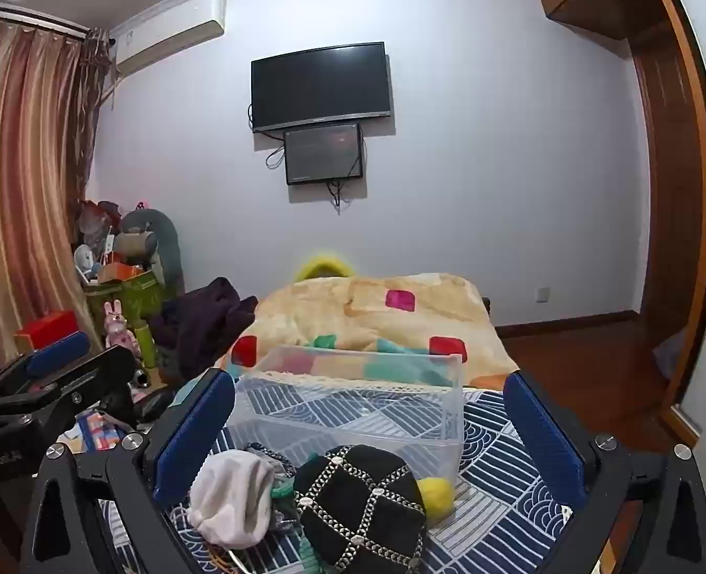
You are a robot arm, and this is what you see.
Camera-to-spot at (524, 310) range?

1.71 m

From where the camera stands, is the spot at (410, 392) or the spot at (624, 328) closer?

the spot at (410, 392)

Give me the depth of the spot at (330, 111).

1.41 m

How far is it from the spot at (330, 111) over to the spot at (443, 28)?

0.82 m

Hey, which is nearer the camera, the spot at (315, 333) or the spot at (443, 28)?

the spot at (315, 333)

